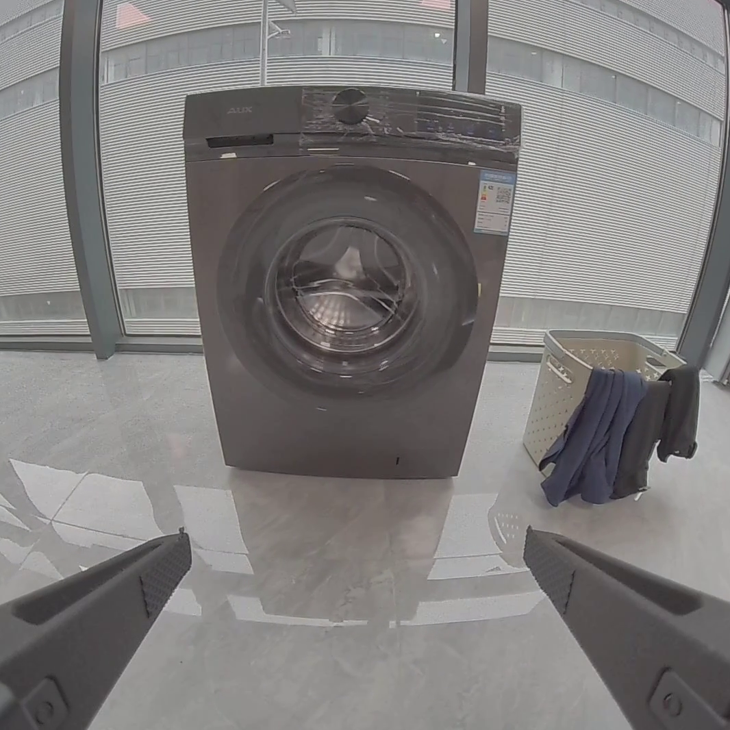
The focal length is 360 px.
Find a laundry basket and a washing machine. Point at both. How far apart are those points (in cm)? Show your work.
Laundry basket: at (567, 383), depth ≈ 75.3 cm
Washing machine: at (348, 215), depth ≈ 58.6 cm
Difference across the image ≈ 59.3 cm
Depth difference = 75.3 - 58.6 = 16.7 cm
Straight-line distance = sqrt(difference across the image^2 + depth difference^2) = sqrt(59.3^2 + 16.7^2) = 61.6 cm
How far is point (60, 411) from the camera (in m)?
1.028
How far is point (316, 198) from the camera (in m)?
0.576
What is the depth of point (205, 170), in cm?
55.0
